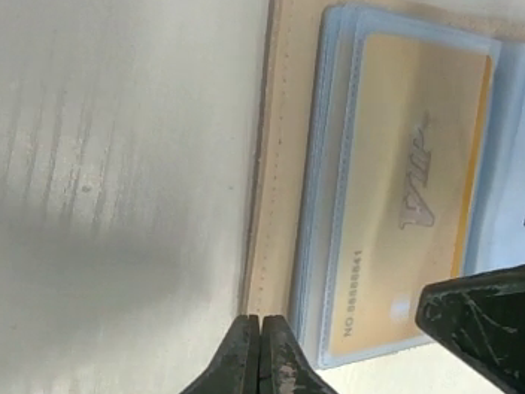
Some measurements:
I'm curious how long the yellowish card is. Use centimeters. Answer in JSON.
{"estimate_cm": 8.9}
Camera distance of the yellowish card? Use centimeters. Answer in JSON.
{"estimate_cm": 18.0}
